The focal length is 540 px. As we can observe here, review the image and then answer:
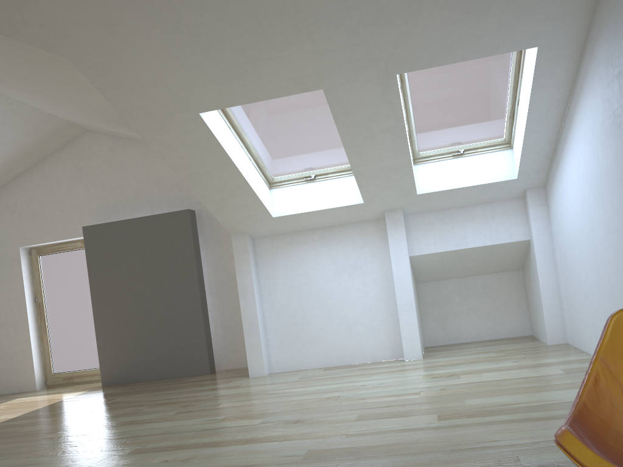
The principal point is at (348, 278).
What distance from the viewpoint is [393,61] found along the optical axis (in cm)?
404

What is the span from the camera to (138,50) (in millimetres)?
3791

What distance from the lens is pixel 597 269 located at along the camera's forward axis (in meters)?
4.45

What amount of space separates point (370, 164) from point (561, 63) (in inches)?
74.3

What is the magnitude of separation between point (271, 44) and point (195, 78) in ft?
2.23

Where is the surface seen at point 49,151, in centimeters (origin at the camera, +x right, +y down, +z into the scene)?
(-436, -185, 787)

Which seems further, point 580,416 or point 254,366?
point 254,366

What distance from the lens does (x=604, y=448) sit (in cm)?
146

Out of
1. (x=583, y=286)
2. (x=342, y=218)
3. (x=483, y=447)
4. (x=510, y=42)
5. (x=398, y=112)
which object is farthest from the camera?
(x=342, y=218)

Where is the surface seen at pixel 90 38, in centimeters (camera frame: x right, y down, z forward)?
(-175, -163, 366)

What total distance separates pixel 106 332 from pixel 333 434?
523 cm

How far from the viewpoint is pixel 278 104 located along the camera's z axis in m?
4.96

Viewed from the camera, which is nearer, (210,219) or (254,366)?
(254,366)

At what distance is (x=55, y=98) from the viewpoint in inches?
225

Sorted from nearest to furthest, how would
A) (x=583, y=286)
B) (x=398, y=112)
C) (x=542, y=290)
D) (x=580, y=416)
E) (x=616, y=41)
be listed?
(x=580, y=416), (x=616, y=41), (x=398, y=112), (x=583, y=286), (x=542, y=290)

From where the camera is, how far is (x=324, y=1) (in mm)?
3513

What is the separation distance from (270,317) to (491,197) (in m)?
2.93

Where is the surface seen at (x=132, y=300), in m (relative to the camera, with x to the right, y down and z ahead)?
(-2.97, 0.30, 7.41)

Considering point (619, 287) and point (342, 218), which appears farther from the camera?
point (342, 218)

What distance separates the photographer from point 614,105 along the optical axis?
142 inches

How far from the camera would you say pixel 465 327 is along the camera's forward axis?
698 cm

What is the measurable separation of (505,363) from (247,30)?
11.8ft

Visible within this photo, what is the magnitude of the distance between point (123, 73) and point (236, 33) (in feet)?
3.09
